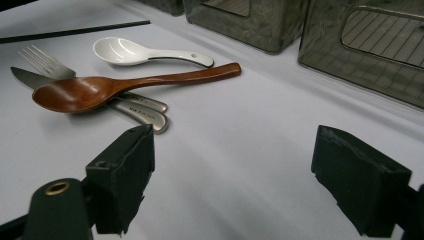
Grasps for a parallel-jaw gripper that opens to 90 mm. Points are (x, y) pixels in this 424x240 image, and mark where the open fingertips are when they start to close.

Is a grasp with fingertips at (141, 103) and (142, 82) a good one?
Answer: Yes

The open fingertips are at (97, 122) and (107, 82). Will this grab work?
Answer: Yes

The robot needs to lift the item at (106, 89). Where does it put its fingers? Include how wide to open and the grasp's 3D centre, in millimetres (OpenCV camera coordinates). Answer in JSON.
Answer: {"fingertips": [[139, 115], [146, 73]], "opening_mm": 59, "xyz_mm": [-64, -27, 205]}

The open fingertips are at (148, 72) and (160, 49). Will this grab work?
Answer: Yes

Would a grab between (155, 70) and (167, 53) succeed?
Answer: Yes

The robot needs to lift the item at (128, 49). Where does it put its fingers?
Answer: [[154, 72], [164, 48]]

